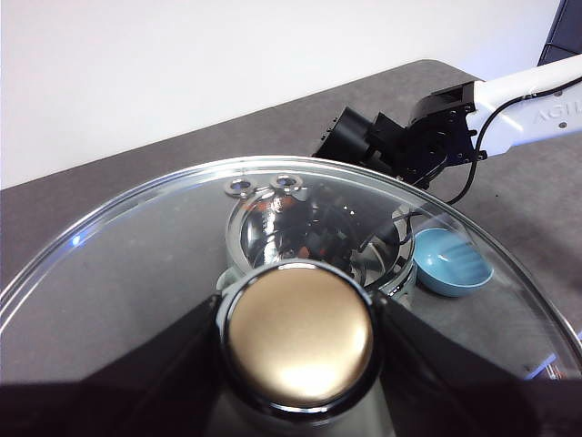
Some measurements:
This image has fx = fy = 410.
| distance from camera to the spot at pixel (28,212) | 0.754 m |
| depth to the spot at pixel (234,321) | 0.104 m |
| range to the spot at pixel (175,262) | 0.182 m |
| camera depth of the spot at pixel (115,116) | 0.837 m |
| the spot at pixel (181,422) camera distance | 0.090 m |
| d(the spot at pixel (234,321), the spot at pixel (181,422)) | 0.025 m |
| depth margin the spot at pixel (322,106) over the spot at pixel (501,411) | 0.961 m |
